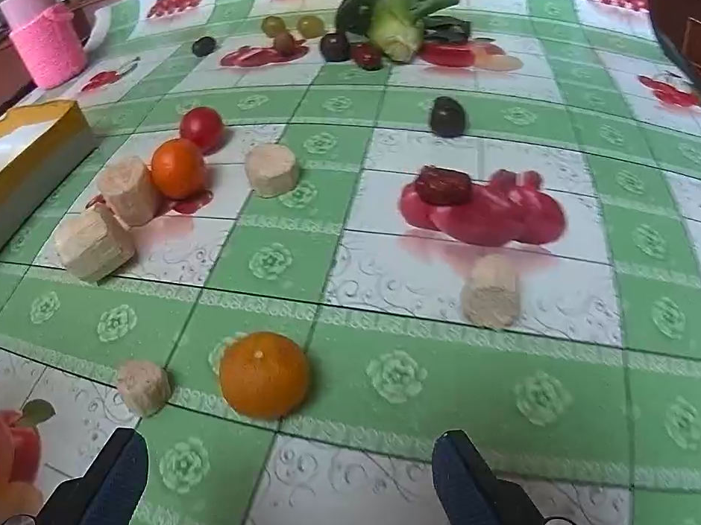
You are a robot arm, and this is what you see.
Suppose a cable pulls the orange located at (265, 368) and the red tomato located at (199, 123) toward the lens at the same speed. Does the red tomato located at (199, 123) arrive first?
=> no
A robot reported the red tomato located at (199, 123) as the less distant object compared with the orange located at (265, 368). Was that report accurate?
=> no
Is there more horizontal room between the red tomato located at (199, 123) and the left edge of the photo than between it and the right edge?
=> no
